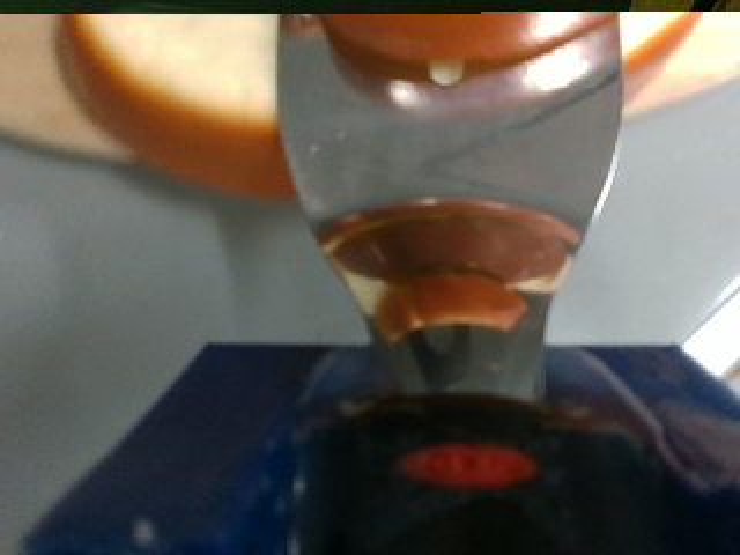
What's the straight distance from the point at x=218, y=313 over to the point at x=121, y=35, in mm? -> 45 millimeters.
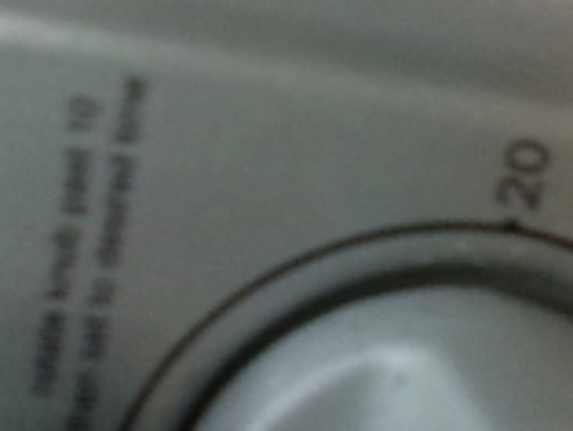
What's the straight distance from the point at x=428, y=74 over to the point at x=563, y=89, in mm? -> 8 millimeters.
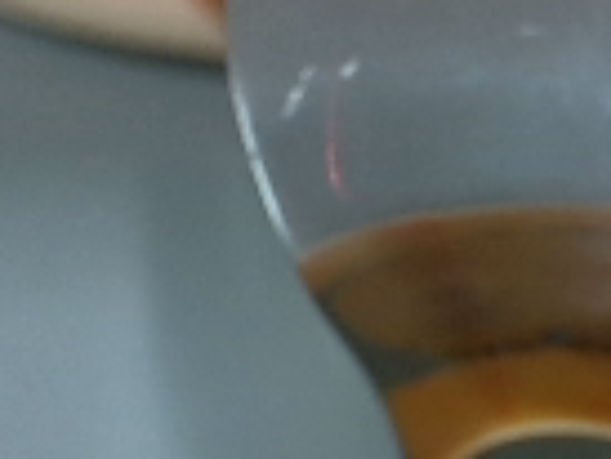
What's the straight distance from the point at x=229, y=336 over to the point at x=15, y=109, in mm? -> 43 millimeters.
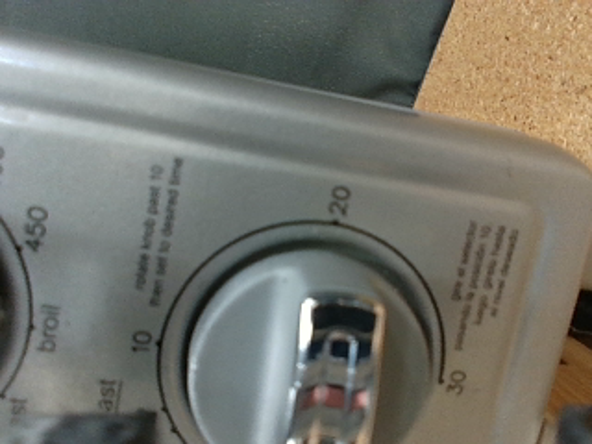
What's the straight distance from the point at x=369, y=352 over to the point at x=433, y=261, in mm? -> 20 millimeters.
